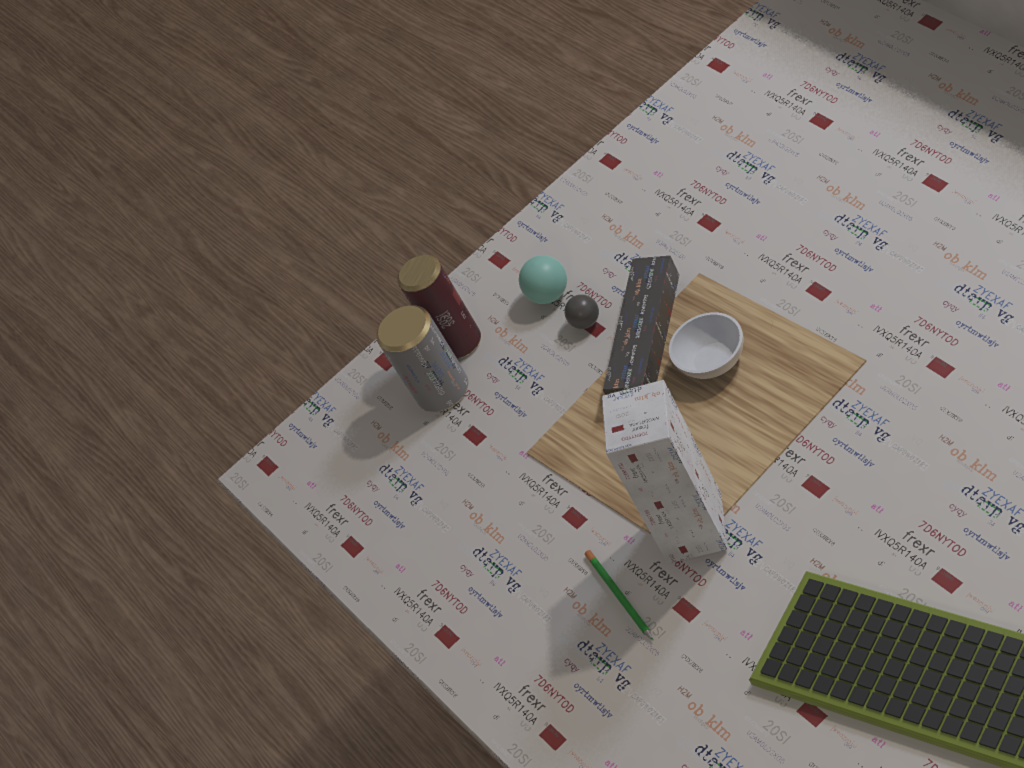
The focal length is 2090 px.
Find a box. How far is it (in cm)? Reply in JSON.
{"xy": [664, 471], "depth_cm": 203.5}
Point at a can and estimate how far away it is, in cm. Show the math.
Pixel: (422, 358)
Edge pixels: (392, 311), (453, 405)
Apparent span = √((453 - 392)² + (405 - 311)²) = 112 px
True span ≈ 13.2 cm
Depth = focal length · true span / apparent span = 2090 · 13.2 / 112 = 246.3 cm
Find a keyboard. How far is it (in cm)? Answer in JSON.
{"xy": [900, 668], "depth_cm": 196.5}
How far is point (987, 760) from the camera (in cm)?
188.7
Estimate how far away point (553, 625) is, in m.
2.16
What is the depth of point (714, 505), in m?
2.13
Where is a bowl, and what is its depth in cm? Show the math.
Pixel: (706, 345)
Edge pixels: (674, 362), (741, 329)
Apparent span = √((741 - 674)² + (362 - 329)²) = 75 px
True span ≈ 8.2 cm
Depth = focal length · true span / apparent span = 2090 · 8.2 / 75 = 228.5 cm
